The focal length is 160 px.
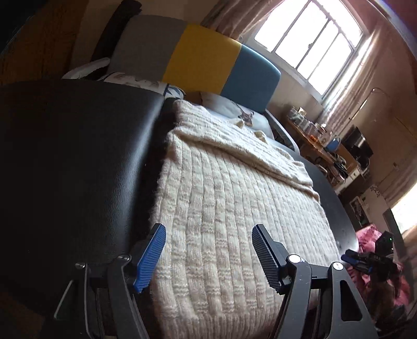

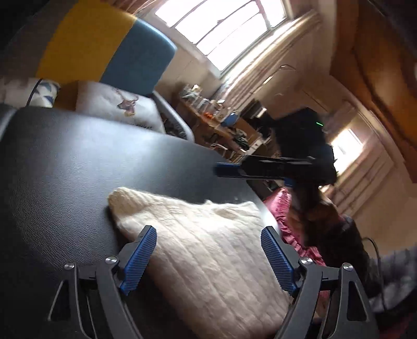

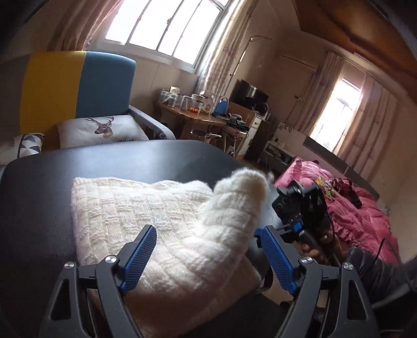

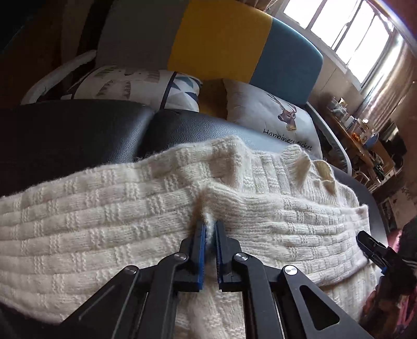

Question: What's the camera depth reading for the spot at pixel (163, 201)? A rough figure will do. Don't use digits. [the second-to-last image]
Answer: twenty-one centimetres

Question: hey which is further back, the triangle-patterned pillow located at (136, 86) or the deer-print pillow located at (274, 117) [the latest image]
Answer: the deer-print pillow

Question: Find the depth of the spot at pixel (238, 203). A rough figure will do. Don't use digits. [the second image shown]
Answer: fifty-two centimetres

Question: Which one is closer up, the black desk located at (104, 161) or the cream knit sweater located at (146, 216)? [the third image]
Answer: the cream knit sweater

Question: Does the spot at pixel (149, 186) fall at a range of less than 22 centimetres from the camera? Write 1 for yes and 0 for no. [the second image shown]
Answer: 0

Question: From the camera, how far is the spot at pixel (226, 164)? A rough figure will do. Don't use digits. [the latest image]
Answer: fifteen centimetres

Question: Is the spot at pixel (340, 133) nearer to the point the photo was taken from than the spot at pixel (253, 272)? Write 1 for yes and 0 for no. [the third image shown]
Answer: 0

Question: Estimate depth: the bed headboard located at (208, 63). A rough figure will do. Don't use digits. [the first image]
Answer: seventy-nine centimetres

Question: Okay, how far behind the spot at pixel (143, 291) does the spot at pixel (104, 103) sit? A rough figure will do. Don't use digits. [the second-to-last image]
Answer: sixty-three centimetres

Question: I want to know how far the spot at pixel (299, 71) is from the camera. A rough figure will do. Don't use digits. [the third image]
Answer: two hundred five centimetres

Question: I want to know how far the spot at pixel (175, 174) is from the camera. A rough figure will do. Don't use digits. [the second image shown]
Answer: thirty-eight centimetres

